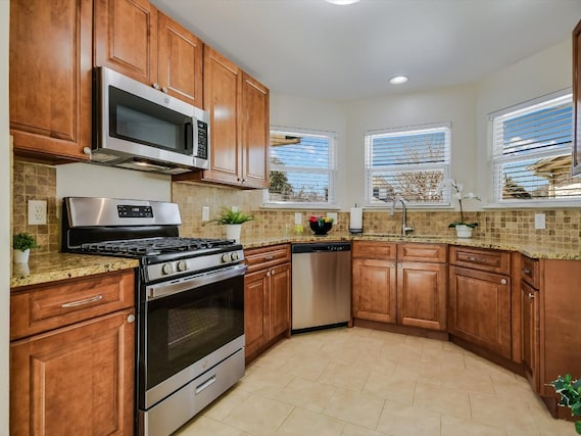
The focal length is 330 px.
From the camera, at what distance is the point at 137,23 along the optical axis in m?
1.86

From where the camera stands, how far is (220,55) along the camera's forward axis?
8.14ft

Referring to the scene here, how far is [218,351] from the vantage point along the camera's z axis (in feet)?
6.48

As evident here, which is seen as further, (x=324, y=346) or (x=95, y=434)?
(x=324, y=346)

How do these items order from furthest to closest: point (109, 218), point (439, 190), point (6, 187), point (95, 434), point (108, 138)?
point (439, 190) → point (109, 218) → point (108, 138) → point (95, 434) → point (6, 187)

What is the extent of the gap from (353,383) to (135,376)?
1349 millimetres

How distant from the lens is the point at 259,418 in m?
1.83

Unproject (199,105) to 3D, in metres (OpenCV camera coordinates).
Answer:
(-0.62, -0.77, 2.29)

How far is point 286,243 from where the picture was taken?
9.48 feet

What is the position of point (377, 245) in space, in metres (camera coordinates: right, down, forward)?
(0.82, 0.26, 3.11)

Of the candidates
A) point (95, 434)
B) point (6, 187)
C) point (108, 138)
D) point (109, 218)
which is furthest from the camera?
point (109, 218)

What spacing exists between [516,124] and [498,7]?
1170 mm

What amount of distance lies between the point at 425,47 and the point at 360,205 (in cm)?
172

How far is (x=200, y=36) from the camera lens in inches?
97.1

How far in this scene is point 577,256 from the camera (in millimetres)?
1802

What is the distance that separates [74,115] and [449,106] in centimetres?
323

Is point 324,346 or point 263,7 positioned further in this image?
point 324,346

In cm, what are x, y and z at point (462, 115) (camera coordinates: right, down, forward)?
(173, -103, 328)

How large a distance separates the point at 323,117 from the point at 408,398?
9.38ft

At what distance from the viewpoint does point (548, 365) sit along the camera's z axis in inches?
73.6

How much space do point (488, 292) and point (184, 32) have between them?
9.21 ft

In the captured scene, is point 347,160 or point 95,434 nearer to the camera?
point 95,434

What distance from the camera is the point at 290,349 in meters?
2.74
